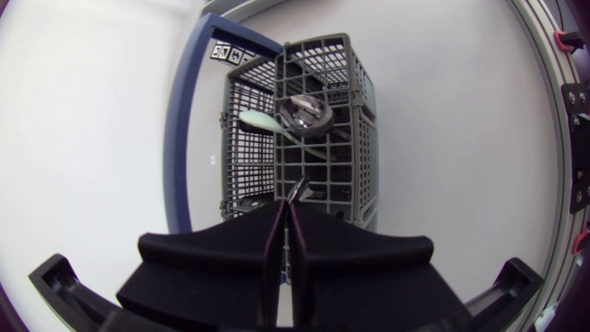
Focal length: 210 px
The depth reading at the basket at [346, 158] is 17 centimeters.
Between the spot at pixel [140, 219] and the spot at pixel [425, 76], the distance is 73 centimeters.
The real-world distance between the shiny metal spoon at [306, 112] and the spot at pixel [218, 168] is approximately 31 centimeters.
